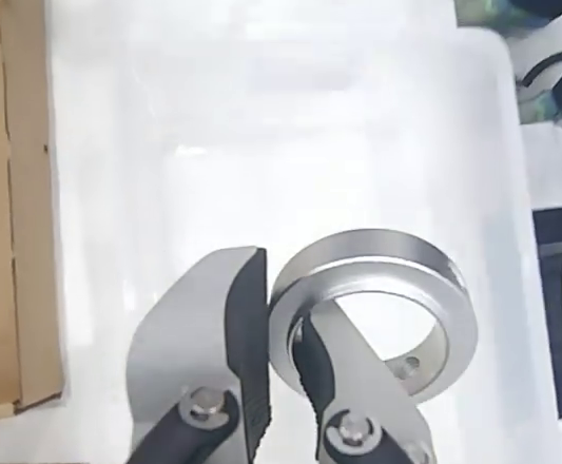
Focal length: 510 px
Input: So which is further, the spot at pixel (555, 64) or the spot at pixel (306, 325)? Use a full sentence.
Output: Of the spot at pixel (555, 64) and the spot at pixel (306, 325), the one sitting further away is the spot at pixel (555, 64).
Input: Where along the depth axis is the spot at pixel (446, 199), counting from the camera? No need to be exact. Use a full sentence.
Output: In this image, the depth of the spot at pixel (446, 199) is roughly 35 cm.
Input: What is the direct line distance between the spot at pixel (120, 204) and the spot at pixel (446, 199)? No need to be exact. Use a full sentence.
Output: A straight line from the spot at pixel (120, 204) to the spot at pixel (446, 199) would be 21 cm long.
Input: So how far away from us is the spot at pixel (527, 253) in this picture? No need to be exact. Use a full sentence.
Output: Looking through the camera, the spot at pixel (527, 253) is about 23 cm away.
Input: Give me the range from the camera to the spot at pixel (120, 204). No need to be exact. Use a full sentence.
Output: Relative to the camera, the spot at pixel (120, 204) sits at a depth of 33 cm.
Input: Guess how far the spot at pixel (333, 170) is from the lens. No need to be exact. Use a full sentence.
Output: The estimated depth of the spot at pixel (333, 170) from the camera is 34 cm.
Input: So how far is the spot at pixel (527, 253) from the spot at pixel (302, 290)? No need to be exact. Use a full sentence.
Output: The straight-line distance between the spot at pixel (527, 253) and the spot at pixel (302, 290) is 16 cm.
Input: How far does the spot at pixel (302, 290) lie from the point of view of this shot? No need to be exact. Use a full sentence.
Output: The spot at pixel (302, 290) has a depth from the camera of 12 cm.
